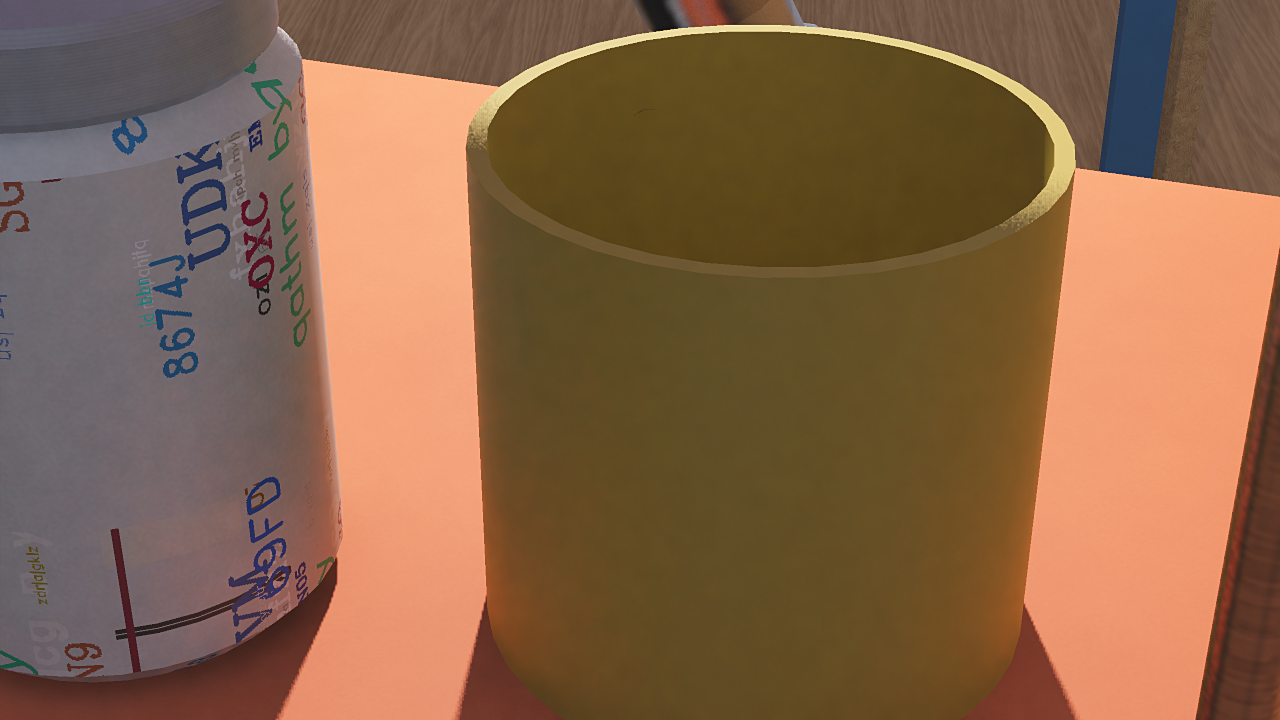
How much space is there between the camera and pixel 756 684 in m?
0.304

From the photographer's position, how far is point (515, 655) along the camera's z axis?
0.330 m

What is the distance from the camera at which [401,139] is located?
1.686 feet

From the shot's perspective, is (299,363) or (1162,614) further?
(1162,614)

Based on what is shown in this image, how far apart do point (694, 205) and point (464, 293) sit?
0.098 metres

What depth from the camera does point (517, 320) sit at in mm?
294

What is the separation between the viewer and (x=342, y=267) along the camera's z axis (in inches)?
17.91

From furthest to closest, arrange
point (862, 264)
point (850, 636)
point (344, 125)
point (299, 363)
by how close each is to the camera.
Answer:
point (344, 125), point (299, 363), point (850, 636), point (862, 264)

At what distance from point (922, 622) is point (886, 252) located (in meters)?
0.078

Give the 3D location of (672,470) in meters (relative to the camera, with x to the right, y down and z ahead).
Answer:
(0.005, 0.016, 0.288)

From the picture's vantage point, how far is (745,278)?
270 mm

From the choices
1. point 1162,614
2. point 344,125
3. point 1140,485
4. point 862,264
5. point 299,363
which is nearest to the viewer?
point 862,264

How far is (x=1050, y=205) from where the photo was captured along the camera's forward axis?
288 millimetres

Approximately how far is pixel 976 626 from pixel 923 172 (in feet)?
0.260

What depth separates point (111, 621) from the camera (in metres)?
0.318

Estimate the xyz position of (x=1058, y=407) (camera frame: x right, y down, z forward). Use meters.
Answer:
(0.083, 0.009, 0.404)

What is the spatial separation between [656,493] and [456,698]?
6.0 centimetres

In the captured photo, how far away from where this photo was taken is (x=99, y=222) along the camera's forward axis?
285mm

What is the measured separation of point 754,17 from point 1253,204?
260 millimetres

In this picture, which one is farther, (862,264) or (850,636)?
(850,636)

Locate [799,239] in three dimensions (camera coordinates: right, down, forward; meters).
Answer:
(0.028, -0.021, 0.364)

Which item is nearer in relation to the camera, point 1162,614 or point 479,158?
point 479,158

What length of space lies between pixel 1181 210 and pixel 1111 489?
0.403 feet
